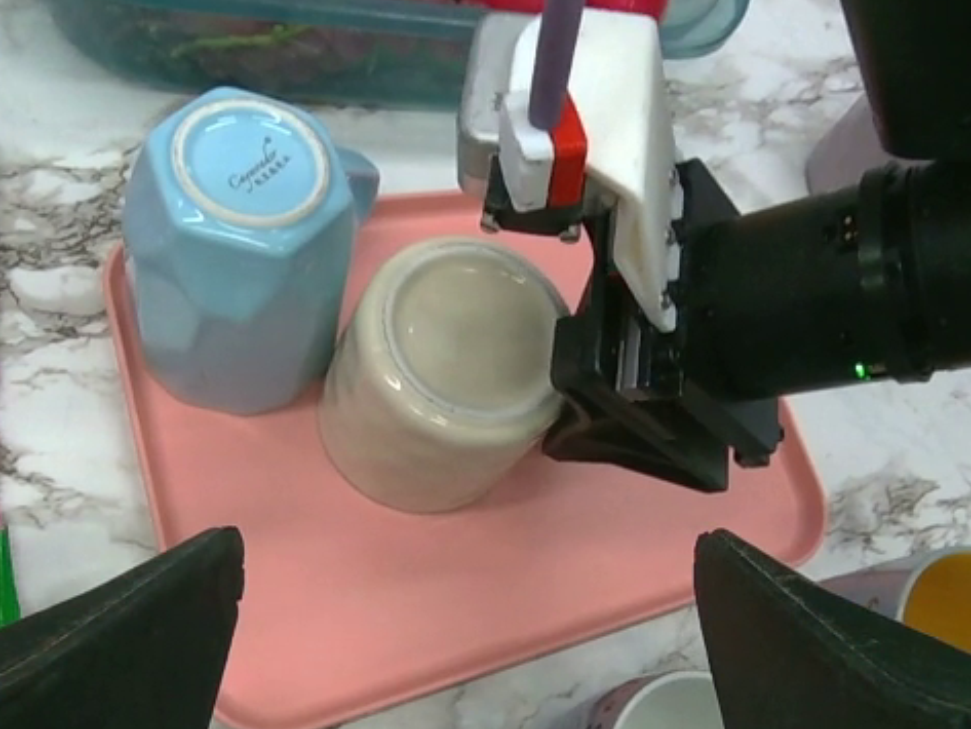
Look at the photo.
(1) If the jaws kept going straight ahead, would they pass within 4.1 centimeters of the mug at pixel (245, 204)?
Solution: No
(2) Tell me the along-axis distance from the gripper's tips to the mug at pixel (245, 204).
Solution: Roughly 13.2 centimeters
